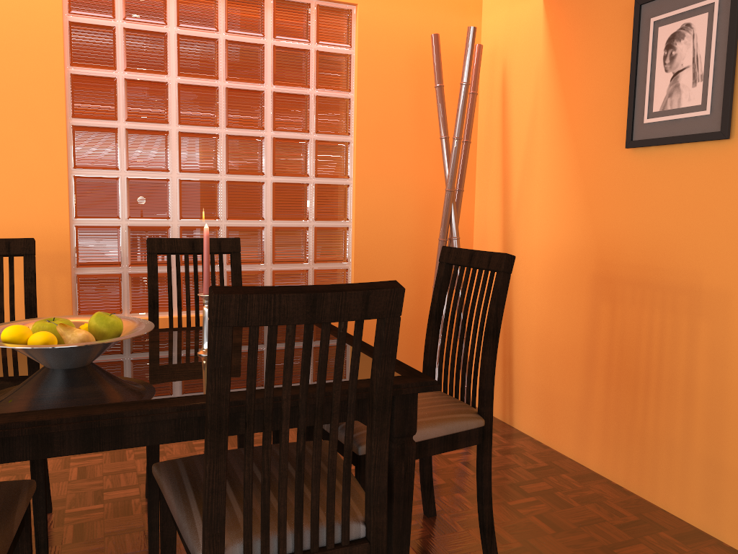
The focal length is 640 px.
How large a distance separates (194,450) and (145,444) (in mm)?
1346

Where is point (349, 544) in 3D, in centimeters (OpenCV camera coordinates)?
(-3, 43, 102)

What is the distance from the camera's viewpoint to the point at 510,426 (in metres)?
2.68

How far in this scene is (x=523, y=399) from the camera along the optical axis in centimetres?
260

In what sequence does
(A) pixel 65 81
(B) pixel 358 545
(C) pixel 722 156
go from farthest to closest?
(A) pixel 65 81 → (C) pixel 722 156 → (B) pixel 358 545

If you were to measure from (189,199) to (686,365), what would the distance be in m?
1.79

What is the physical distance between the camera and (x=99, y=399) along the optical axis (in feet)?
3.56

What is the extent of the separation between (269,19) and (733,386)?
2027 millimetres

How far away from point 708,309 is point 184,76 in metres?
1.92

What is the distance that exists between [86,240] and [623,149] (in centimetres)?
188

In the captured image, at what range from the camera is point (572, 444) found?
234 centimetres

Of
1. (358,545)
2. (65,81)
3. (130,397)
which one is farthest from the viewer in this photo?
(65,81)

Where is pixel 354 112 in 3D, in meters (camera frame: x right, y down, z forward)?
(-0.06, -0.68, 2.65)

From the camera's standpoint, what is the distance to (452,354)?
1727 mm

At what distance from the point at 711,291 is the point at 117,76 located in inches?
81.2

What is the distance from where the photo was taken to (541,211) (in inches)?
97.1

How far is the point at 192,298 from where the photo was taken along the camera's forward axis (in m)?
2.48

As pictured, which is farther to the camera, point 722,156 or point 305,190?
point 305,190

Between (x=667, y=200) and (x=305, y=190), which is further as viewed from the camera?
(x=305, y=190)

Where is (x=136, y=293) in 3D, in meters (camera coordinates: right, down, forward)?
(-0.87, 0.06, 2.39)

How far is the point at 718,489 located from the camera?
1.79 m

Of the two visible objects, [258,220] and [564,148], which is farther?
[258,220]

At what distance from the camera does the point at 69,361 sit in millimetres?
1251
